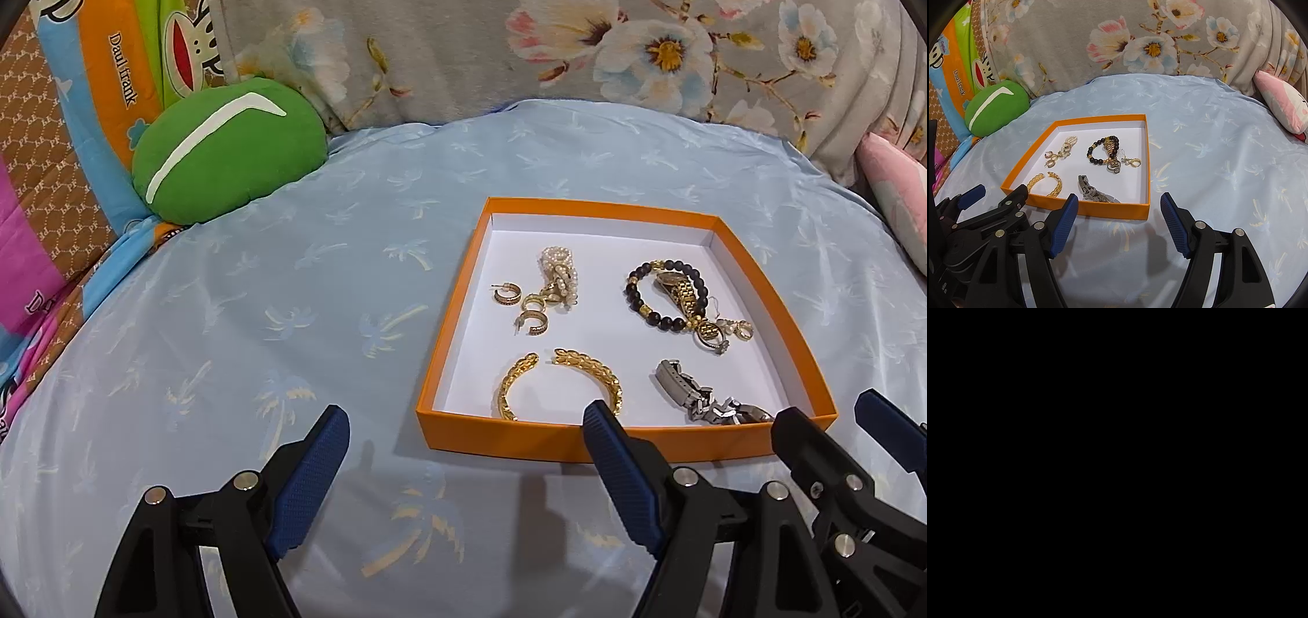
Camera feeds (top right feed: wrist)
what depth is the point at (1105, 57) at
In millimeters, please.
489 mm from the camera.
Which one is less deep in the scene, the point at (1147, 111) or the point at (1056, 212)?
Pretty sure it's the point at (1056, 212).
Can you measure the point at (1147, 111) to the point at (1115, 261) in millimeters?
Around 348 mm.
